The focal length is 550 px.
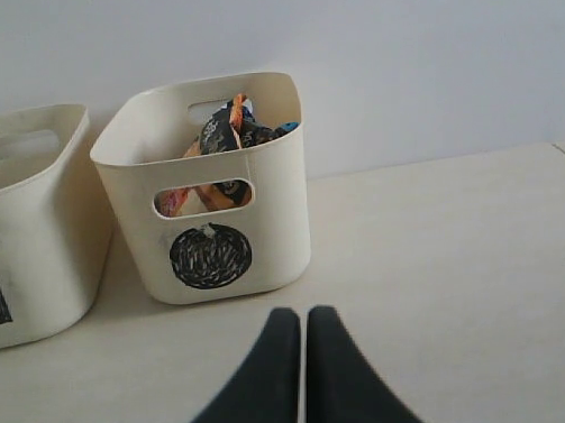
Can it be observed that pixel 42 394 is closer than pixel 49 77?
Yes

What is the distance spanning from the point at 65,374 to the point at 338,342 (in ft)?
1.31

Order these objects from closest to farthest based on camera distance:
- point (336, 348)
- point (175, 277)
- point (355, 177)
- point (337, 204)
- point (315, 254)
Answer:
point (336, 348), point (175, 277), point (315, 254), point (337, 204), point (355, 177)

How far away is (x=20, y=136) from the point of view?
0.64 metres

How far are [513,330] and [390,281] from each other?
0.363 ft

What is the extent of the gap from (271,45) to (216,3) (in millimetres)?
72

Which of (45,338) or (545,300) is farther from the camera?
(45,338)

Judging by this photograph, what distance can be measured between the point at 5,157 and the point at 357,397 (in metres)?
0.66

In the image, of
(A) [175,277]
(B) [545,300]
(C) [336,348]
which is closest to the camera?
(C) [336,348]

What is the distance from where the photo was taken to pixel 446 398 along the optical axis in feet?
1.17

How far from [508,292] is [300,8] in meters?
0.36

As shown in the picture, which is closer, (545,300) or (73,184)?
(545,300)

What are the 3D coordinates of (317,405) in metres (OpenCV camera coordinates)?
(0.005, 0.030, 0.087)

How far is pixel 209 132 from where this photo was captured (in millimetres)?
528

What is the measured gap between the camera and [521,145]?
0.68m

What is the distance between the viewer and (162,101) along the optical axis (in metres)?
0.63

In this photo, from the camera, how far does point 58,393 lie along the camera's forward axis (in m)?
0.42

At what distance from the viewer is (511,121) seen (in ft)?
2.16

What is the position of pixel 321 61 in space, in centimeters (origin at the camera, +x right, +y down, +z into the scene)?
(4.4, -17.0, 62.1)

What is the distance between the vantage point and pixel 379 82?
63.4cm

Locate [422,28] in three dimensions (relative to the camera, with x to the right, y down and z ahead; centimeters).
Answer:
(15.5, -20.3, 60.4)

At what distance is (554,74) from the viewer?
0.63 meters

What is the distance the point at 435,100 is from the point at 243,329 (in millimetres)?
365
